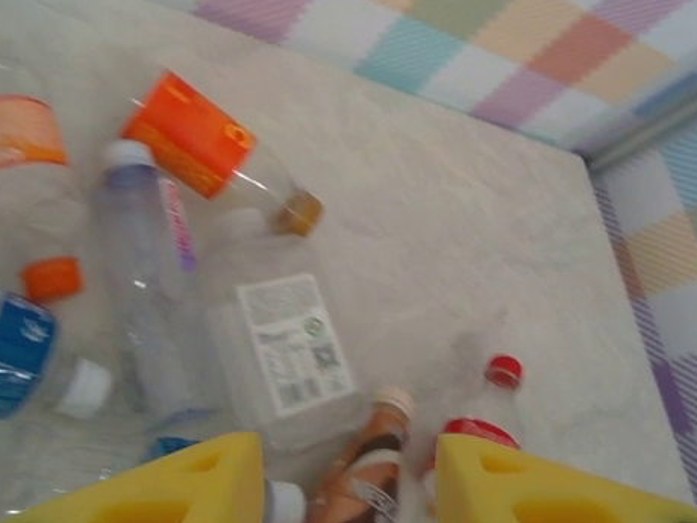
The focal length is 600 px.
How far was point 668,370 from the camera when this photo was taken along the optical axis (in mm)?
762

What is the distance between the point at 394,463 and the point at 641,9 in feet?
1.705

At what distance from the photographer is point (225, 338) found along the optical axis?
35.9cm

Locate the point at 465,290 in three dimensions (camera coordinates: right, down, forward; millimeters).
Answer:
(112, 27, 573)

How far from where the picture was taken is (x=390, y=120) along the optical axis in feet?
1.999

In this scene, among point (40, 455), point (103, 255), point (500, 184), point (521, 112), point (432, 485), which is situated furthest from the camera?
point (521, 112)

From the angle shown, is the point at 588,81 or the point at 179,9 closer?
the point at 179,9

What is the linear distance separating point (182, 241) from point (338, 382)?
5.22 inches

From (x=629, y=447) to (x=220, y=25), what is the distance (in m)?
0.584

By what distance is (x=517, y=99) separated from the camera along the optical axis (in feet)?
2.328

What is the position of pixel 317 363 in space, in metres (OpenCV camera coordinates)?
(-0.020, 0.065, 0.383)

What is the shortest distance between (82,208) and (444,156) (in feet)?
1.315

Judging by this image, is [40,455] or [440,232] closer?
[40,455]

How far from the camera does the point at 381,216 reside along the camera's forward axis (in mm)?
547

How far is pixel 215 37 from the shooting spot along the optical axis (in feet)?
1.695

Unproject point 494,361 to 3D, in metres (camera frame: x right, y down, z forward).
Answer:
(0.123, 0.084, 0.503)

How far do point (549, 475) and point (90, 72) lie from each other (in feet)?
1.469

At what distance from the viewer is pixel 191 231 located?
388 millimetres

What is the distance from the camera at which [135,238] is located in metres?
0.354

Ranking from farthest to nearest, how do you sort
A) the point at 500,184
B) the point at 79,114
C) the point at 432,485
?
the point at 500,184
the point at 432,485
the point at 79,114

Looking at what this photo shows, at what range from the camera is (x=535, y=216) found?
695mm

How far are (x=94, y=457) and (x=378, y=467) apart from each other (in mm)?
168

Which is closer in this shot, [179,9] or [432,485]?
[432,485]
